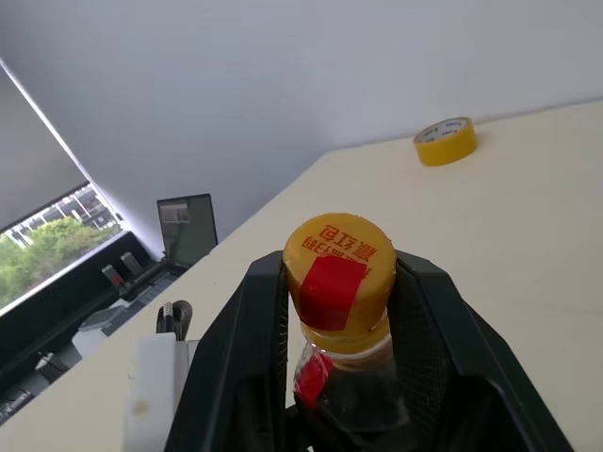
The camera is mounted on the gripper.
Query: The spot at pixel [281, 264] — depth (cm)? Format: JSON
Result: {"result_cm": 8.8}
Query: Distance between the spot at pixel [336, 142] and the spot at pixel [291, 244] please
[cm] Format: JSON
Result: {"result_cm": 74.5}
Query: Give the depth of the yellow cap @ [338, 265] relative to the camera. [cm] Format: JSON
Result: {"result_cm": 8.4}
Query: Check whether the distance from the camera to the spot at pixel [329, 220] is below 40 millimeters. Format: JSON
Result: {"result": false}
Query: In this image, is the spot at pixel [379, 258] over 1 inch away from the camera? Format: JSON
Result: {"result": true}
